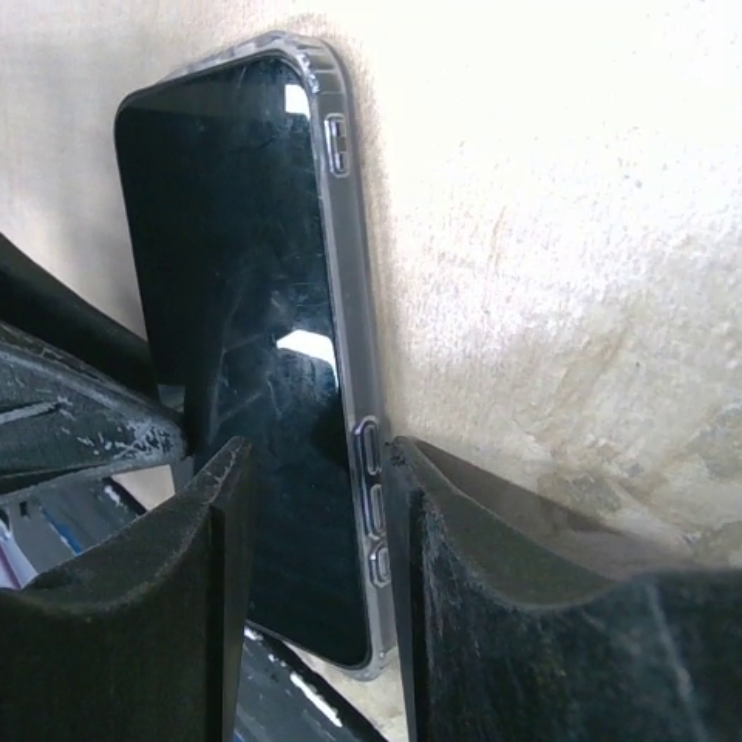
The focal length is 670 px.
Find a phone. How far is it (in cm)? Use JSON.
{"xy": [235, 155], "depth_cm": 14.5}
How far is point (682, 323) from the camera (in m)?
0.098
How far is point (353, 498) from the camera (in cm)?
15.1
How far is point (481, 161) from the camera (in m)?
0.116
